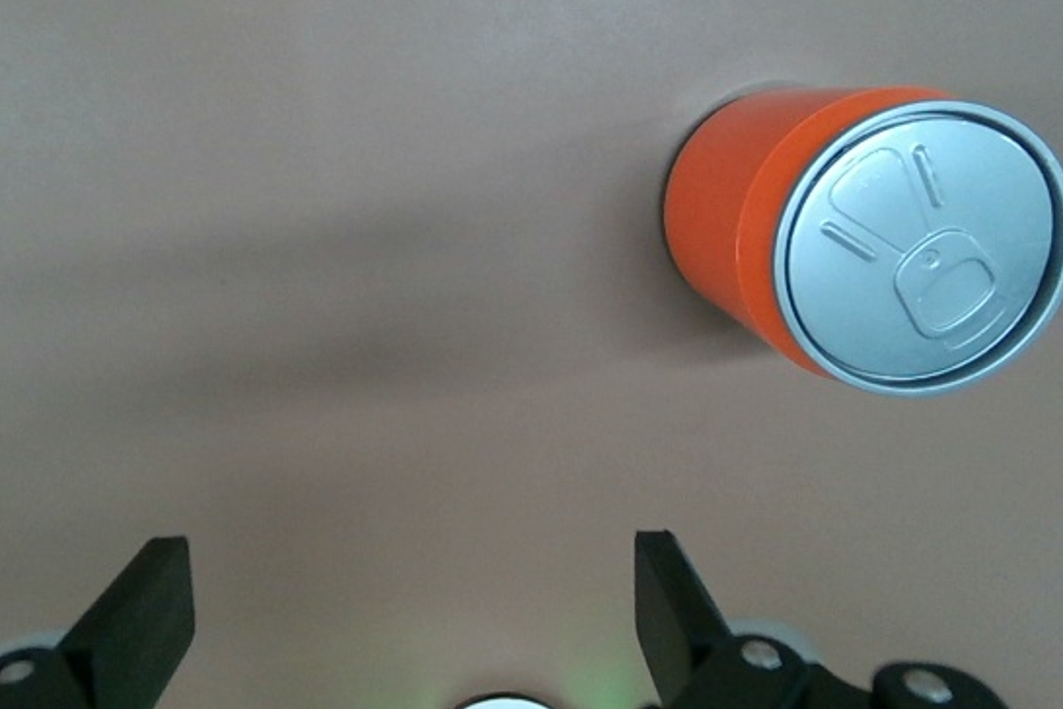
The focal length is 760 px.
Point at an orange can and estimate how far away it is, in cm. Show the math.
Pixel: (884, 232)
Edges: (821, 372), (916, 86)
Apparent size = √((916 − 821)² + (372 − 86)²) = 301 px
True size ≈ 16.3 cm
Depth = focal length × true size ÷ apparent size = 760 × 16.3 ÷ 301 = 41.2 cm
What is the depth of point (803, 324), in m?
0.413
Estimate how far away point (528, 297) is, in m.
0.621
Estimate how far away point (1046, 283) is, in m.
0.410
